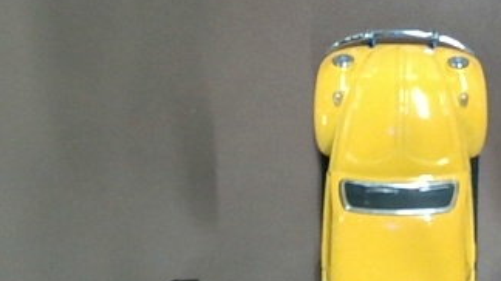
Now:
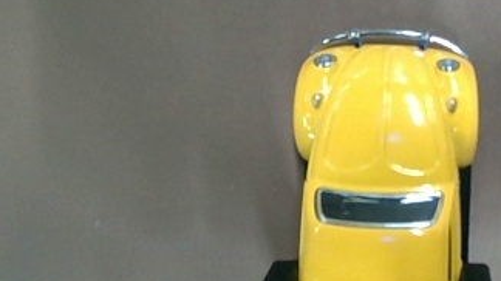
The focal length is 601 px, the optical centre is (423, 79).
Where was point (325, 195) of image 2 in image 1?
moved
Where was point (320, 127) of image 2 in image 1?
moved
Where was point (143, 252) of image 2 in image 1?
out of view
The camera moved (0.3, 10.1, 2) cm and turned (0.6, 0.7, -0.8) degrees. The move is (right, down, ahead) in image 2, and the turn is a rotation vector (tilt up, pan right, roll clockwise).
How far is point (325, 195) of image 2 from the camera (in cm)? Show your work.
Same point in image 1: it moved, so can't triangulate
Depth ~ 14.0 cm
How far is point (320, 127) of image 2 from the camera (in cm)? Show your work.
Same point in image 1: it moved, so can't triangulate
Depth ~ 14.5 cm
